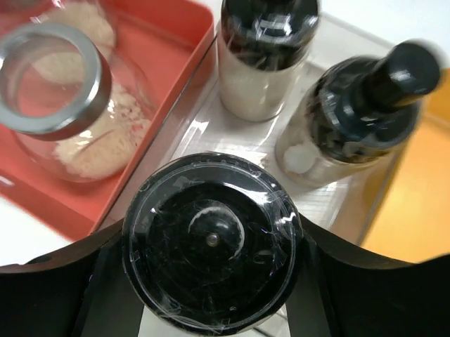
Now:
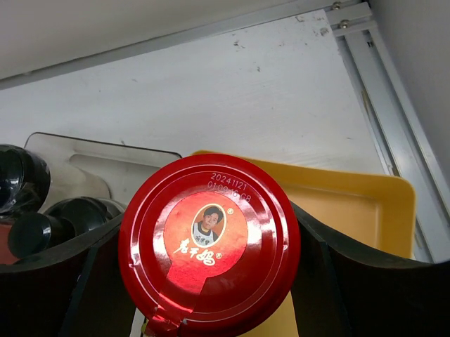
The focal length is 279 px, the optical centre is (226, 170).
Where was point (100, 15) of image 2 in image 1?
out of view
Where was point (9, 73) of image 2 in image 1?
out of view
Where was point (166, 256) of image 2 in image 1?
moved
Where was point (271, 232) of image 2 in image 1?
moved
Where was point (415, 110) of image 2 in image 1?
out of view
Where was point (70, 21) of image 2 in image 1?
out of view
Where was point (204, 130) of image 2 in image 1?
hidden
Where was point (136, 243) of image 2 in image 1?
moved
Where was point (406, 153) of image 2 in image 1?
out of view
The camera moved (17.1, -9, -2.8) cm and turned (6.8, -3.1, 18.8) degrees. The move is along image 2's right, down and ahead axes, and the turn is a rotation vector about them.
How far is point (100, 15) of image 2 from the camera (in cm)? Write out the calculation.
In image 1: out of view, so can't triangulate
Estimated depth ≈ 31.6 cm
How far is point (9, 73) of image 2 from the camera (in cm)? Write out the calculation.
In image 1: out of view, so can't triangulate
Estimated depth ≈ 36.7 cm
